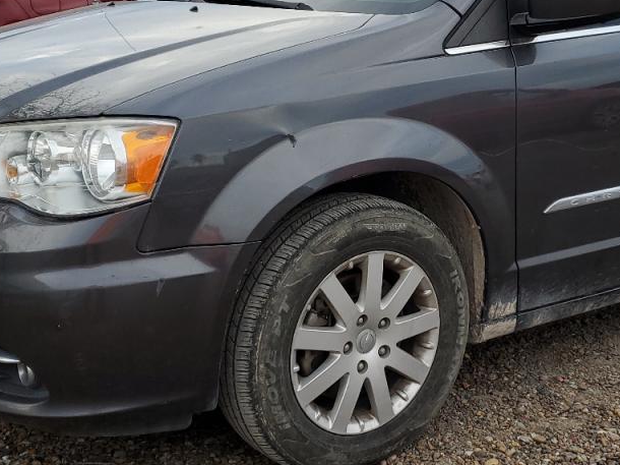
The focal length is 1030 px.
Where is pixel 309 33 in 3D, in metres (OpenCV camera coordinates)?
(0.00, -0.55, 2.83)

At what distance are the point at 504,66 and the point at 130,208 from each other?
46.3 inches

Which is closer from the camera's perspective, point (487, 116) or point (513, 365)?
point (487, 116)

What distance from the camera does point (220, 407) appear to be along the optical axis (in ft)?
9.46

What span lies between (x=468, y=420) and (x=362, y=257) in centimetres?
79

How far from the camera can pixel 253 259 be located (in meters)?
2.59

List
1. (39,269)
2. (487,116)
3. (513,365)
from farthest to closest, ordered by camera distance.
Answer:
1. (513,365)
2. (487,116)
3. (39,269)

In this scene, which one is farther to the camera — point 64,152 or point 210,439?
point 210,439

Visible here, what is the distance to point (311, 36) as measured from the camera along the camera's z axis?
2.80m

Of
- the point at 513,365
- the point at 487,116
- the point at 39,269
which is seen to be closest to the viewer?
the point at 39,269

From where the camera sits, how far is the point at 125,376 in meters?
2.52

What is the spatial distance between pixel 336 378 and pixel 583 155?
1.06m

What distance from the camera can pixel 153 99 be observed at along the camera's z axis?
250 centimetres

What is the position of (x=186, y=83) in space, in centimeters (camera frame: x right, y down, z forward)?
(-30, -36, 255)

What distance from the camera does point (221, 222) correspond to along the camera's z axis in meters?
2.50

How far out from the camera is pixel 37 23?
11.4 feet

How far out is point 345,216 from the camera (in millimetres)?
2655

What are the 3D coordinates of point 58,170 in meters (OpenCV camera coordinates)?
(-0.58, -0.15, 2.47)

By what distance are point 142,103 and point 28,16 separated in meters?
6.02

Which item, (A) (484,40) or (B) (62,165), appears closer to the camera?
(B) (62,165)

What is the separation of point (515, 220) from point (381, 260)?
522mm

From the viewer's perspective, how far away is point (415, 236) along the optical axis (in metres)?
2.77

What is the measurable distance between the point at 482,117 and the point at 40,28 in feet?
4.73
